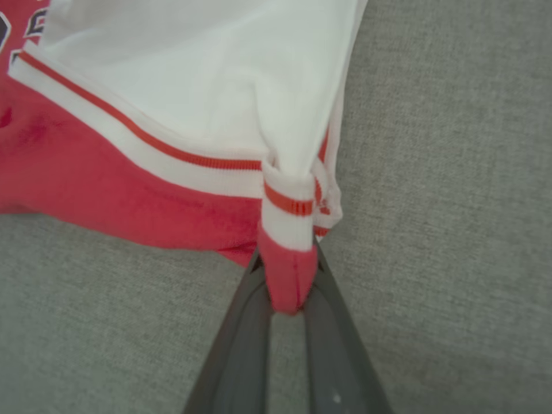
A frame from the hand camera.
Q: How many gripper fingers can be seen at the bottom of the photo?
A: Two
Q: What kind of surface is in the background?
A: A plain grey, fabric-like surface
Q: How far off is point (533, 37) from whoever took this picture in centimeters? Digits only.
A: 10.4
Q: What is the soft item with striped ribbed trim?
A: A garment
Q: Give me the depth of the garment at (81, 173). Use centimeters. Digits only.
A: 11.2
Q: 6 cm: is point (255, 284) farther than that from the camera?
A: Yes
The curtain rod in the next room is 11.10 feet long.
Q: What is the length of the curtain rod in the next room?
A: 11.10 feet
